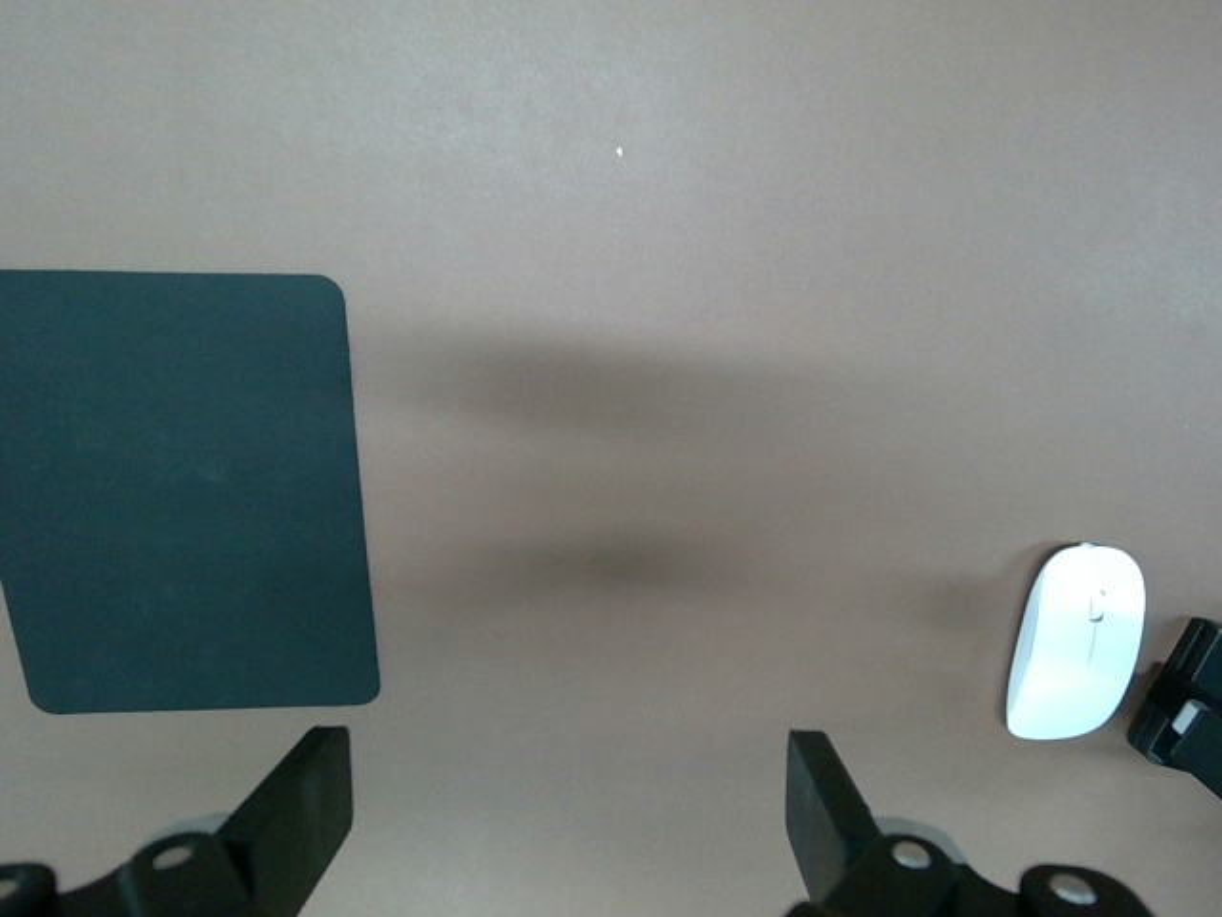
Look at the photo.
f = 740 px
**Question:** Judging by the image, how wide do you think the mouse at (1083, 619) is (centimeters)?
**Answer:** 5.8

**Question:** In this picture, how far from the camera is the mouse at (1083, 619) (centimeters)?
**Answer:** 36.1

